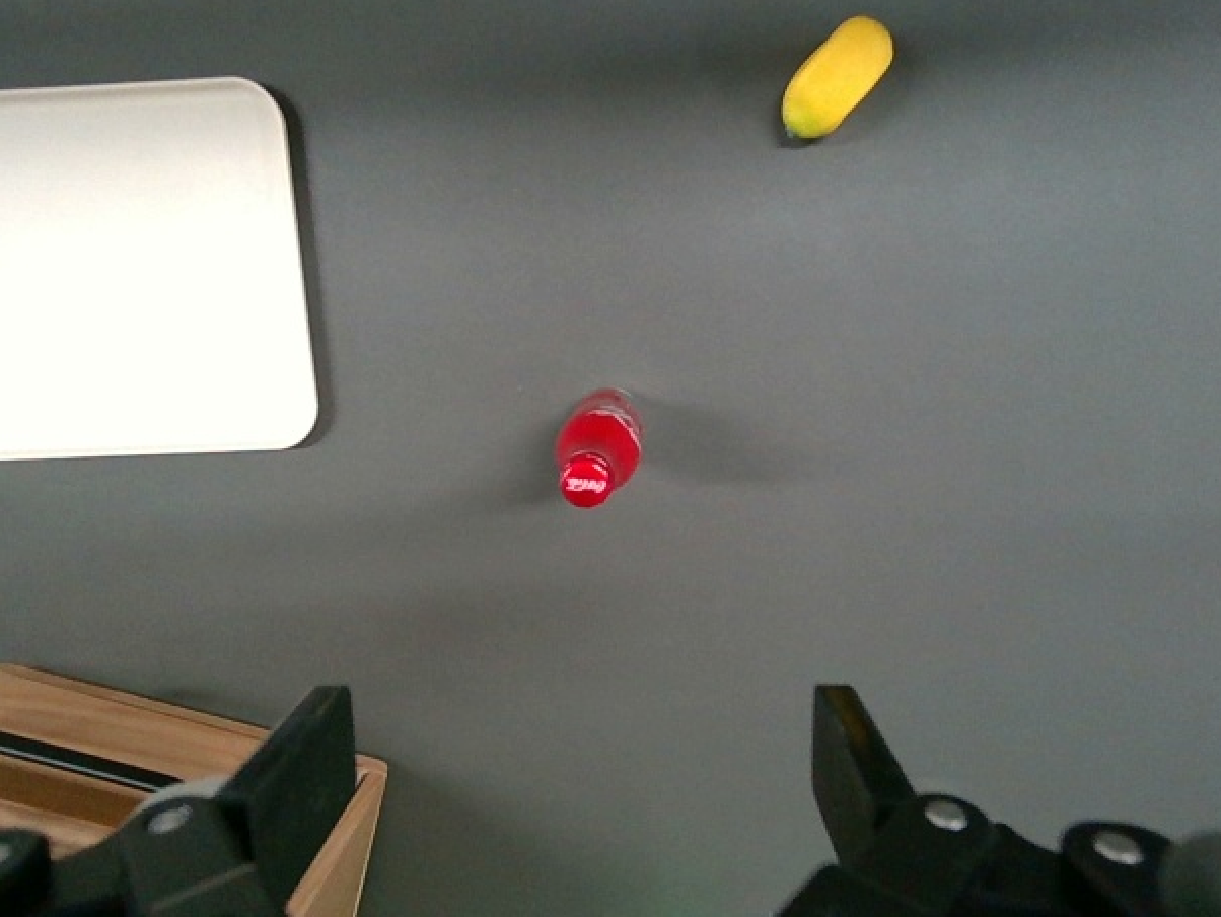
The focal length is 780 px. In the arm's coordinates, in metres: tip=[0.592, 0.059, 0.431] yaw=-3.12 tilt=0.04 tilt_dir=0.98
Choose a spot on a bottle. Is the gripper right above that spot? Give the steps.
Bottle: pixel (599, 445)
Where the gripper would land: (624, 430)
Gap right in the picture ≈ -0.013 m
Gap up in the picture ≈ -0.001 m
Picture right, in the arm's axes = (cos(yaw), sin(yaw)) = (cos(-3.12), sin(-3.12)) = (-1.000, -0.022)
Picture up, in the arm's axes = (-sin(yaw), cos(yaw)) = (0.022, -1.000)
Move = gap right × picture right + gap up × picture up = -0.013 × (-1.000, -0.022) + (-0.001) × (0.022, -1.000) = (0.013, 0.001) m
Target = tip + move = (0.592, 0.059) + (0.013, 0.001) = (0.605, 0.060) m
Distance to move = √(0.013² + 0.001²) = 0.013 m
Lined up (within 0.02 m)? 0.013 < 0.02, so yes
